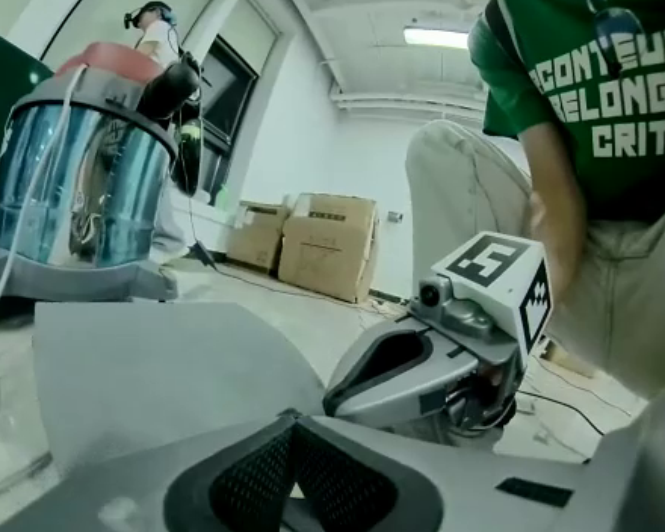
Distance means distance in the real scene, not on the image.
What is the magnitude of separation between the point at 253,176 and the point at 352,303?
55.38 inches

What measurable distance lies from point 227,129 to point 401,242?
89.27 inches

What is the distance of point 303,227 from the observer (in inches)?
60.88

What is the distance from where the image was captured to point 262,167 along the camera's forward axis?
2003mm

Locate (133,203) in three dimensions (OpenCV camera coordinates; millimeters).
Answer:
(-296, -110, 271)

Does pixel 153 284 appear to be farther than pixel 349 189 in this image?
No

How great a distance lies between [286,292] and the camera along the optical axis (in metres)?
1.13

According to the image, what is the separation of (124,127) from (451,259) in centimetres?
43.2

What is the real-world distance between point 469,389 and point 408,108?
3.43 meters

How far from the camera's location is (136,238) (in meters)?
0.29

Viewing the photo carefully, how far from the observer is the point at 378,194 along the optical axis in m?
3.00

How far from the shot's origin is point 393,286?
2872 millimetres

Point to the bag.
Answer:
(167, 357)

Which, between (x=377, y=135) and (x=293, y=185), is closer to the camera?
(x=293, y=185)

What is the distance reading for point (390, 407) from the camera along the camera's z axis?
12.7 centimetres

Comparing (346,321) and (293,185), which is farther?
(293,185)

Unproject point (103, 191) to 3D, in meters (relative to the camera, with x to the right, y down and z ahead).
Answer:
(-0.302, -0.119, 0.218)

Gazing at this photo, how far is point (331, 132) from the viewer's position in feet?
10.14
